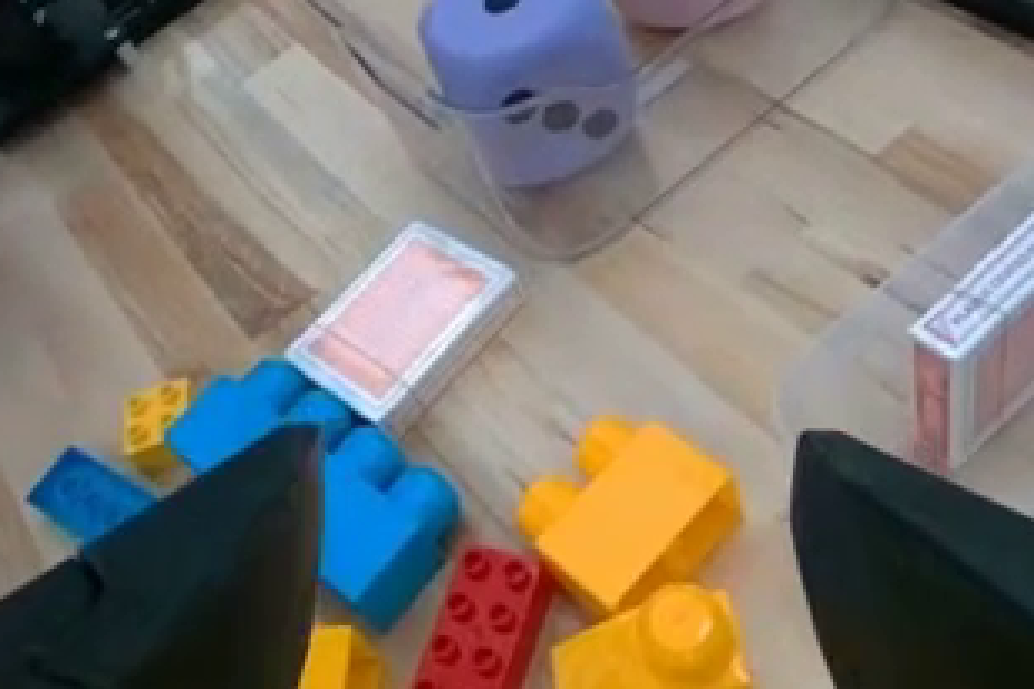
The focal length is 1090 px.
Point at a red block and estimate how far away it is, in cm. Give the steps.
Location: (476, 660)
Edges: (435, 628), (530, 661)
Size in pixels = sqrt((530 - 435)^2 + (661 - 628)^2) = 101 px
Physical size ≈ 3.5 cm
Distance = focal length * physical size / size in pixels = 1090 * 3.5 / 101 = 37.8 cm
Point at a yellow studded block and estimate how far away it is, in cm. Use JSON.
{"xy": [654, 683], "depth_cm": 33.6}
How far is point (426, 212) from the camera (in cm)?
54.2
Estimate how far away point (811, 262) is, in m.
0.454
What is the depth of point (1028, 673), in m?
0.069
